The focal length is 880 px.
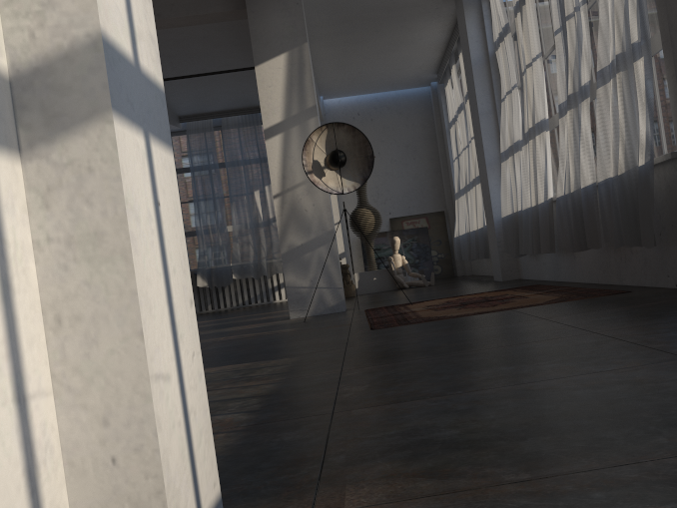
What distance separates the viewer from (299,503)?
1648 millimetres

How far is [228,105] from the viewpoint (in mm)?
17602

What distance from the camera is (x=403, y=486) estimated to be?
1.64m

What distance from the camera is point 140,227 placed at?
1.36m

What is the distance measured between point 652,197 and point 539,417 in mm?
3600

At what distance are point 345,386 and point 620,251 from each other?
4.19m

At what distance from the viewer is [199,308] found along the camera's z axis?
1804 cm

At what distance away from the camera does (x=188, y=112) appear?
58.4 ft

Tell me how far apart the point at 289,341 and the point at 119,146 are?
4753mm

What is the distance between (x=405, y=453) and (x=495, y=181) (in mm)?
9797

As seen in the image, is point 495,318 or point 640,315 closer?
point 640,315

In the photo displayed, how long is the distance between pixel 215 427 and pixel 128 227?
1545 mm

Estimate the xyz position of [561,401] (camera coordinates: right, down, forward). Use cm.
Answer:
(58, 38, 225)

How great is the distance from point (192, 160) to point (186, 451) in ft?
56.1

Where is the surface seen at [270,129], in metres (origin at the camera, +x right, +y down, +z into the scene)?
(-0.71, -1.32, 9.44)

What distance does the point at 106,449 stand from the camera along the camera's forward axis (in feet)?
4.22

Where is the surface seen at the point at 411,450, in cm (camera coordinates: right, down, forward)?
(16, 44, 195)

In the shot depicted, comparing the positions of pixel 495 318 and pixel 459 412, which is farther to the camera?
pixel 495 318

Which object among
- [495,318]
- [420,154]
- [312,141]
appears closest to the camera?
[495,318]

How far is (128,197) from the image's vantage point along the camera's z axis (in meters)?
1.32

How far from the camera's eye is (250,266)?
57.0ft

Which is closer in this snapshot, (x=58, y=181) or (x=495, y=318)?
(x=58, y=181)

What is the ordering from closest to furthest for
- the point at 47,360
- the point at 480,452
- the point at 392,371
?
the point at 47,360 < the point at 480,452 < the point at 392,371
